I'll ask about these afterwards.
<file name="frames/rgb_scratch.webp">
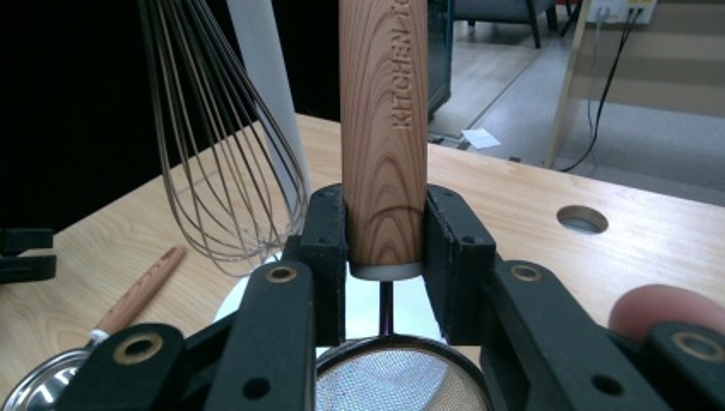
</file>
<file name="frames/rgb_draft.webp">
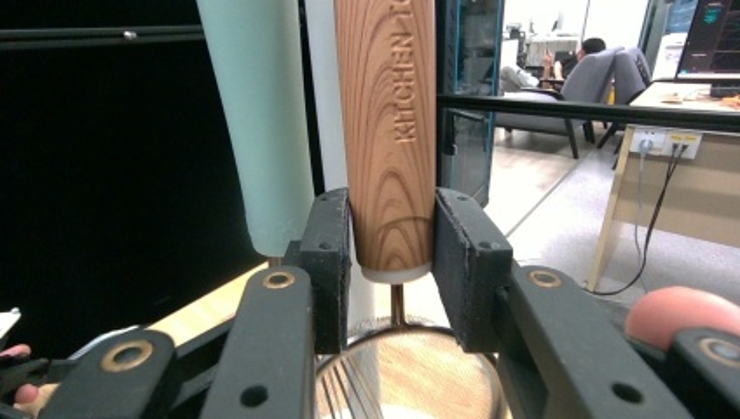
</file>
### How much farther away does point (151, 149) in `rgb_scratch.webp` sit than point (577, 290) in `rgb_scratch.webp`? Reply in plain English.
85.5 centimeters behind.

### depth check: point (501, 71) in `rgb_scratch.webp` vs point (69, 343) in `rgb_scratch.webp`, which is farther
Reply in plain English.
My answer is point (501, 71) in `rgb_scratch.webp`.

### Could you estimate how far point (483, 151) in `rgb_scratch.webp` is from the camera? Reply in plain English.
177.7 centimeters.

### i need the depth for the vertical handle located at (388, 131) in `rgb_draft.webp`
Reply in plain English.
About 9.1 centimeters from the camera.

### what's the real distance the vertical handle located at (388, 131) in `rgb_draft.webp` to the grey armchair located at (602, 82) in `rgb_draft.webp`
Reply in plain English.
Straight line: 330.8 centimeters.

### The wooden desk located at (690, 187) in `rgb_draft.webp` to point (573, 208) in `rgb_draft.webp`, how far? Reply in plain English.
Around 99.9 centimeters, point to point.

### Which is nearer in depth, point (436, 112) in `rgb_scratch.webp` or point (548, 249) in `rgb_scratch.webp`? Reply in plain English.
Point (548, 249) in `rgb_scratch.webp` is in front.

